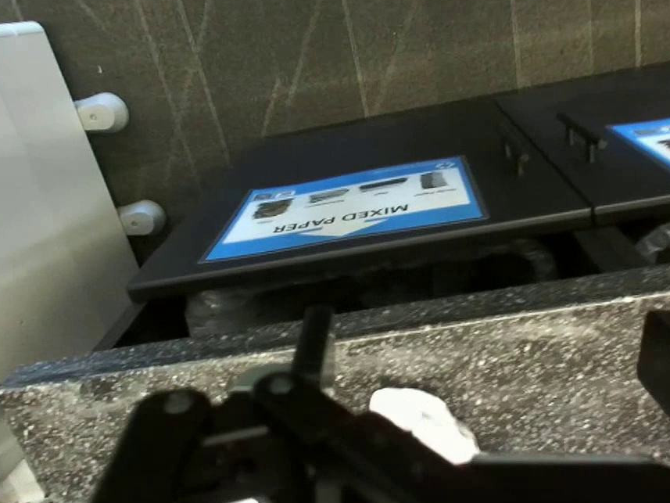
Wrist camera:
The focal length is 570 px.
What's the range from the camera to the paper located at (x=421, y=421), in inches? Round it.
Answer:
14 in
What's the range from the camera to the surface at (x=174, y=78), in inches? Round it.
Answer:
45 in
What's the range from the camera to the surface at (x=362, y=34), in inches? Round it.
Answer:
42 in
What's the range from the camera to the surface at (x=364, y=224), in inches? Round it.
Answer:
23 in
What's the range from the camera to the surface at (x=585, y=361), in inches? Round it.
Answer:
14 in
What's the range from the camera to the surface at (x=243, y=345), in inches? Round it.
Answer:
15 in
Judge whether the surface at (x=173, y=156) lies more than 30 in away from the camera.
Answer:
yes
